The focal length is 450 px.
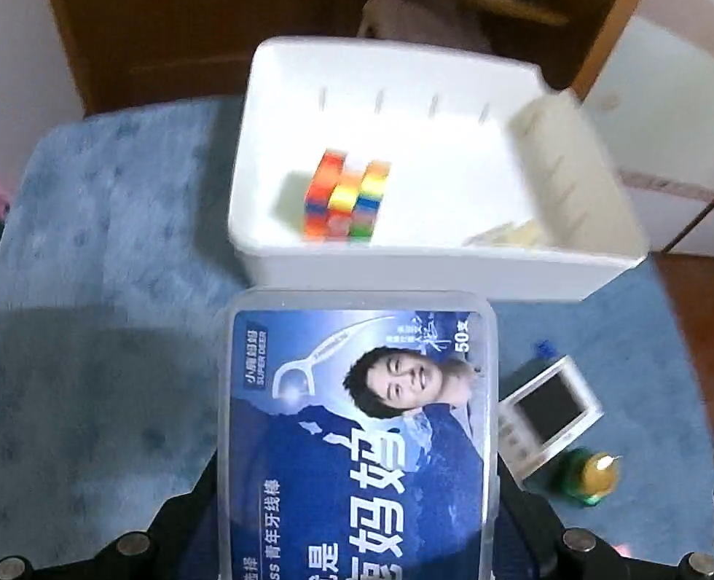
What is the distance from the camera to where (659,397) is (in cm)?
32.3

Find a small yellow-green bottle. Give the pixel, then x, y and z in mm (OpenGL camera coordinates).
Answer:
(595,476), at (158, -118, -246)

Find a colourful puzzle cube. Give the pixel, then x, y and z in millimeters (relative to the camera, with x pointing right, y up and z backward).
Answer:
(347, 195), at (-6, 67, -314)

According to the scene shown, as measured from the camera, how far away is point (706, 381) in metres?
1.100

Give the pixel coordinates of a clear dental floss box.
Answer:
[362,479]

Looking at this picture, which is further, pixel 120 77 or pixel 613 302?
pixel 120 77

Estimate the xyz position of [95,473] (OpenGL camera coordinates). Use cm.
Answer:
(-17.8, -12.0, -24.7)

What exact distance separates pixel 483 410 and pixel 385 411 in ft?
0.059

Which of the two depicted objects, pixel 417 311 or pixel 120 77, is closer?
pixel 417 311

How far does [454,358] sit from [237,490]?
0.154 ft

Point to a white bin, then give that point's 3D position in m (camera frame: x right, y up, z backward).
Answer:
(424, 275), at (0.046, 0.010, -0.302)

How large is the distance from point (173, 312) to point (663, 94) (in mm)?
974

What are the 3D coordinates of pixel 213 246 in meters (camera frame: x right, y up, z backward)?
(-0.114, 0.036, -0.343)

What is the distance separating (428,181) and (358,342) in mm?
349

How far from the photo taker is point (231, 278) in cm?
33.1

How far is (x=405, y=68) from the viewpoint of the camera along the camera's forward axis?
1.298 feet

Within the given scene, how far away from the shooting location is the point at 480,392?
7.7 centimetres

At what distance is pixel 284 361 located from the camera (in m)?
0.079

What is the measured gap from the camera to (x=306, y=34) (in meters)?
1.181

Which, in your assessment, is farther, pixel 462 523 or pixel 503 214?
pixel 503 214

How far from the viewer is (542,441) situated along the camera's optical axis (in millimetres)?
275
